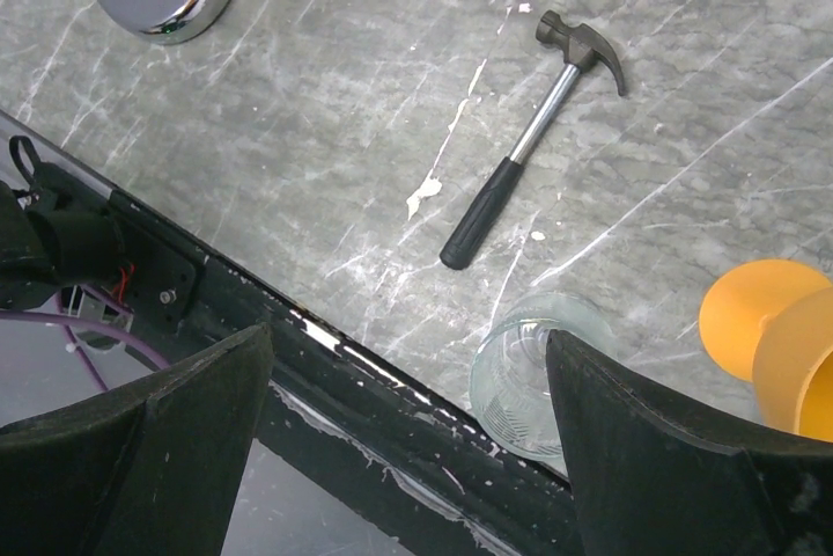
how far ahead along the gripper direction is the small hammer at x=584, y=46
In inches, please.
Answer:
Looks like 8.2 inches.
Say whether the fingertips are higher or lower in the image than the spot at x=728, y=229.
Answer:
The fingertips are lower in the image.
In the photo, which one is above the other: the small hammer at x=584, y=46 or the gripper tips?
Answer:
The small hammer at x=584, y=46 appears above the gripper tips in the photo.
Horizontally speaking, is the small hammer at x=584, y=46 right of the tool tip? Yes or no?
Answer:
Yes
